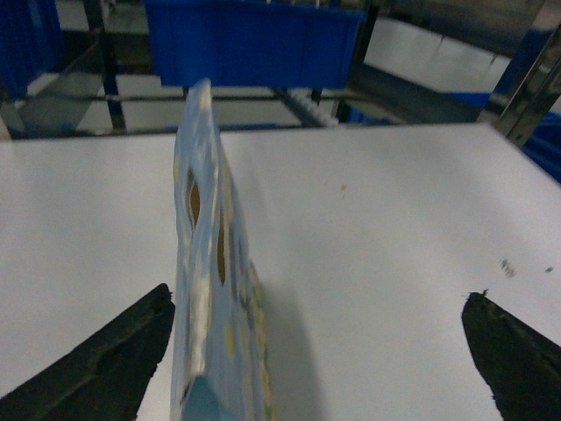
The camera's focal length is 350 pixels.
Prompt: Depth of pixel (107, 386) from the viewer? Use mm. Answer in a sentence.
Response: The distance between the lens and pixel (107, 386) is 71 mm.

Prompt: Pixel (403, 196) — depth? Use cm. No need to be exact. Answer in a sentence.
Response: In this image, the depth of pixel (403, 196) is roughly 37 cm.

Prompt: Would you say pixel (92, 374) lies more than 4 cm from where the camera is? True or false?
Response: True.

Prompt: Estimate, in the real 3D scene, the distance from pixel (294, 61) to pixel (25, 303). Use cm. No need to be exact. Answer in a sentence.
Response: Measured in 3D, the distance from pixel (294, 61) to pixel (25, 303) is 75 cm.

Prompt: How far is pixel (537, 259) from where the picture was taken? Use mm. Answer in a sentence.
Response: The distance from the camera to pixel (537, 259) is 331 mm.

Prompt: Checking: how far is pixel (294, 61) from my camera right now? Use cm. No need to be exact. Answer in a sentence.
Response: Relative to the camera, pixel (294, 61) sits at a depth of 82 cm.

